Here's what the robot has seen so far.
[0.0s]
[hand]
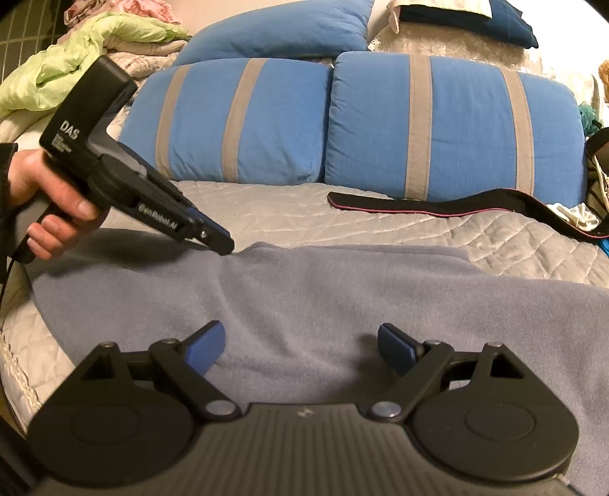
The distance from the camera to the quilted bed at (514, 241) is 0.313m.
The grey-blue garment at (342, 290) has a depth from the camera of 0.199m.
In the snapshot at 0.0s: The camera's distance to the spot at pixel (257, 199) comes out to 0.449m.
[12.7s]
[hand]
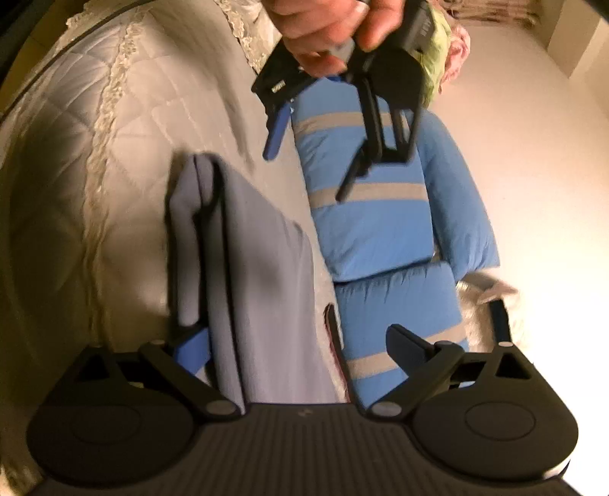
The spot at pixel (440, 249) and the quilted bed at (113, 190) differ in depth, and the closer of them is the quilted bed at (113, 190).
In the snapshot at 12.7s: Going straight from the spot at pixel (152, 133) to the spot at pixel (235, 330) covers 0.132m.
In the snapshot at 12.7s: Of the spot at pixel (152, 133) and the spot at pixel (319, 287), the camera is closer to the spot at pixel (152, 133).
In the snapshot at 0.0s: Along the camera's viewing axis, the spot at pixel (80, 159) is 0.127m out.
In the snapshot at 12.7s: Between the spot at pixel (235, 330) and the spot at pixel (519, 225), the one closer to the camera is the spot at pixel (235, 330).
